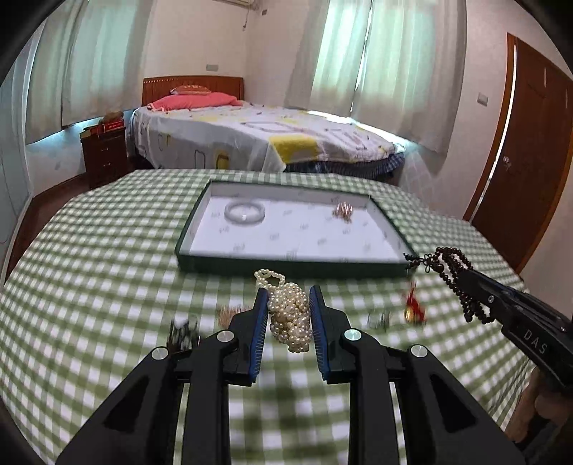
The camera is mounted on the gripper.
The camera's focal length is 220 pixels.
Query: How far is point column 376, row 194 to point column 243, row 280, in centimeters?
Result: 50.4
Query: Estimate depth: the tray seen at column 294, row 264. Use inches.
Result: 9.8
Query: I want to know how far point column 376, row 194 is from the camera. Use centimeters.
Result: 60.5
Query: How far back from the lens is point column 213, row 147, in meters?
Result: 0.762
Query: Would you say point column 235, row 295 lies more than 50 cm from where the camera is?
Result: nope
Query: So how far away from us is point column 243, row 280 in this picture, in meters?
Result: 0.255
